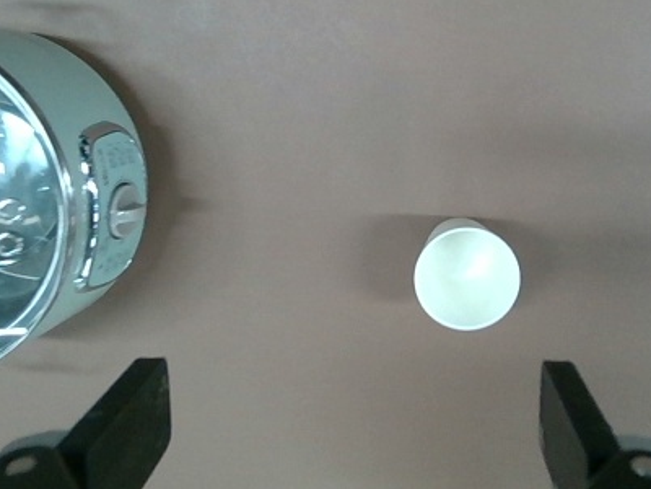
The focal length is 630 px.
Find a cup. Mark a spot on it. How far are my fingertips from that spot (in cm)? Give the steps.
Where the fingertips would meet: pixel (354, 396), depth ~ 16.4 cm
Cup: pixel (469, 274), depth ~ 47.4 cm
Forward = object depth - fingertip depth = 47.4 - 16.4 = 31.0 cm
Right of the fingertips ~ 6.7 cm
Down from the fingertips ~ 2.6 cm
Total distance = sqrt(forward**2 + right**2 + down**2) = sqrt(31.0**2 + 6.7**2 + 2.6**2) = 31.8 cm
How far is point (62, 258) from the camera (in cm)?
41.5
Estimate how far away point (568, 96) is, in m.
0.52
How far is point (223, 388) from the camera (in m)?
0.56
